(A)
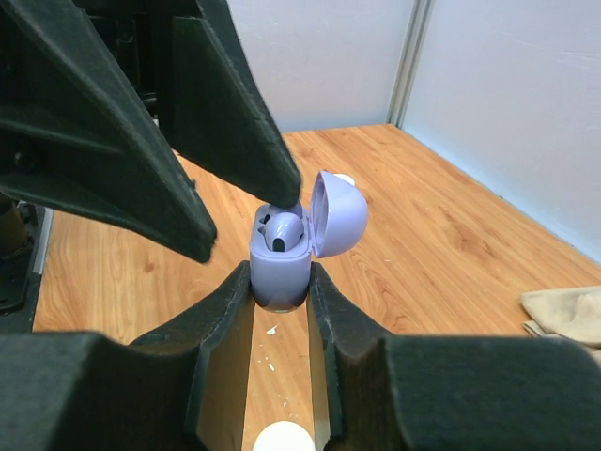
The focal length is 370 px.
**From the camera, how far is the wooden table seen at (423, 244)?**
0.52 m

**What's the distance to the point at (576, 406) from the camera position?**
0.03 m

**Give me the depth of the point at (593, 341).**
0.35 m

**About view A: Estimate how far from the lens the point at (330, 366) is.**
0.07 m

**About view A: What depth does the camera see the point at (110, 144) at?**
0.10 m

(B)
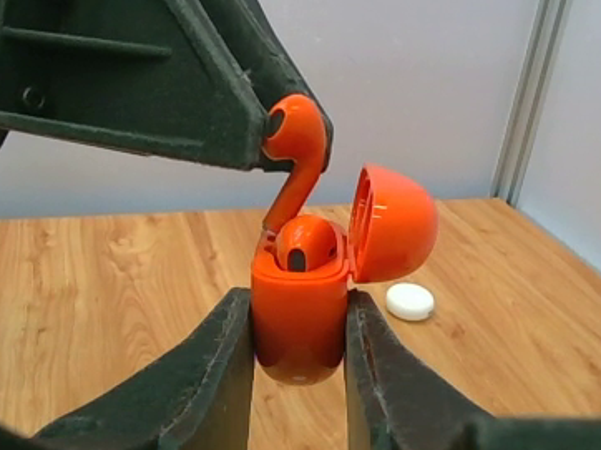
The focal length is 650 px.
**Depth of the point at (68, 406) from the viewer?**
0.49 m

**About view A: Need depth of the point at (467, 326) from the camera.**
0.41 m

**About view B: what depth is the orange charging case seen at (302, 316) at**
0.13 m

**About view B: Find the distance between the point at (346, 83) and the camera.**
0.82 m

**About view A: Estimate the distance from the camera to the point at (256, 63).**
0.72 m

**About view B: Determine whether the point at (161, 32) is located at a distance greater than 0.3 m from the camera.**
No

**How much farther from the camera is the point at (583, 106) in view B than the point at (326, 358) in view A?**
0.74 m

